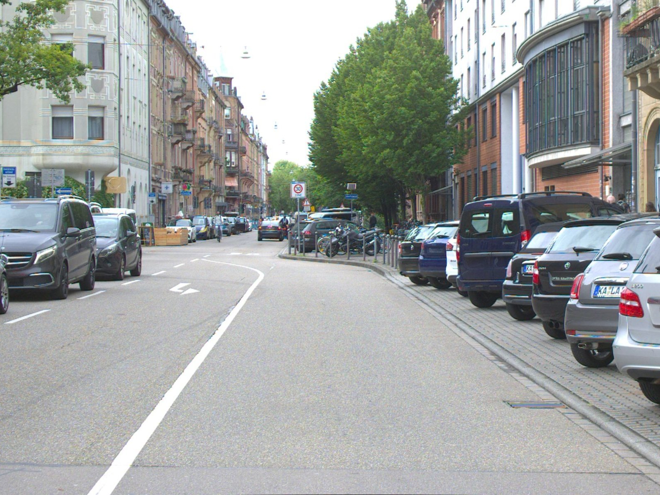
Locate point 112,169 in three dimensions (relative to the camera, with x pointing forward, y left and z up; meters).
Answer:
(74.31, 11.39, 4.08)

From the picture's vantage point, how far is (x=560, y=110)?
4681 centimetres

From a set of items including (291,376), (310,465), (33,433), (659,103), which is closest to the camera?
(310,465)

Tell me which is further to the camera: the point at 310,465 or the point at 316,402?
the point at 316,402

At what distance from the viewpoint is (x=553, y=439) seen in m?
10.2

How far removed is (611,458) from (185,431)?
3.06 m

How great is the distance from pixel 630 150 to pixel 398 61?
2962cm

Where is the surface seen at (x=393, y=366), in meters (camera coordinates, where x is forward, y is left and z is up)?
(15.00, -0.67, -1.25)

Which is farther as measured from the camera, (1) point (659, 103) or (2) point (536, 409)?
(1) point (659, 103)

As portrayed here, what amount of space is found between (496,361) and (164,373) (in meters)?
3.89

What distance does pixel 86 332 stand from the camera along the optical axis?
18.5 meters

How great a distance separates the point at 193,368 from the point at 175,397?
91.6 inches

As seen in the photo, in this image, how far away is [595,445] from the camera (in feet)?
32.7

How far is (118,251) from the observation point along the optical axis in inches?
1320

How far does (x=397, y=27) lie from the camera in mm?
77323

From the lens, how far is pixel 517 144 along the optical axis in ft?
219

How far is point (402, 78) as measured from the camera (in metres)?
66.9

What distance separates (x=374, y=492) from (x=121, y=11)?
6828cm

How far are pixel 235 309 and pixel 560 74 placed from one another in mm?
25966

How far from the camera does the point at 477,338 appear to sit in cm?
1869

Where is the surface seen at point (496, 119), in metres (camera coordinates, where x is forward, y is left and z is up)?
(73.55, -8.68, 6.64)

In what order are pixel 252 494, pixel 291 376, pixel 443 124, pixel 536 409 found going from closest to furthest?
pixel 252 494
pixel 536 409
pixel 291 376
pixel 443 124

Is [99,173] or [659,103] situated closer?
[659,103]
